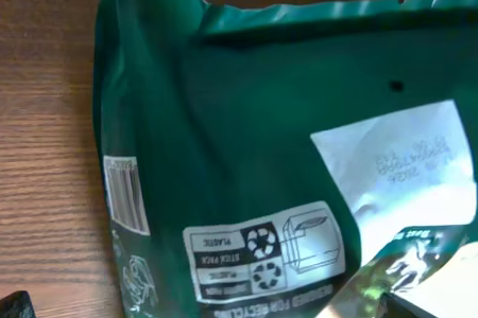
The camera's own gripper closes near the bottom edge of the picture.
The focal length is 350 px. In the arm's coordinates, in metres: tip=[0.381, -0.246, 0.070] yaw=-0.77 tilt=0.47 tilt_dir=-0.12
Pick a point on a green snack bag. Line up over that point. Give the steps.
Green snack bag: pixel (293, 207)
Spot straight below the gripper: (204, 310)
Error right in the picture ≈ 0.024 m
Error up in the picture ≈ 0.028 m
Picture right, in the arm's axes = (cos(yaw), sin(yaw)) = (cos(-0.77), sin(-0.77)) = (0.718, -0.696)
Picture up, in the arm's axes = (-sin(yaw), cos(yaw)) = (0.696, 0.718)
Move = error right * picture right + error up * picture up = 0.024 * (0.718, -0.696) + 0.028 * (0.696, 0.718) = (0.037, 0.003) m
Goal = tip + move = (0.381, -0.246) + (0.037, 0.003) = (0.418, -0.243) m
Length of the move = sqrt(0.037^2 + 0.003^2) = 0.037 m
Already lined up (within 0.02 m)? 0.037 >= 0.02, so no
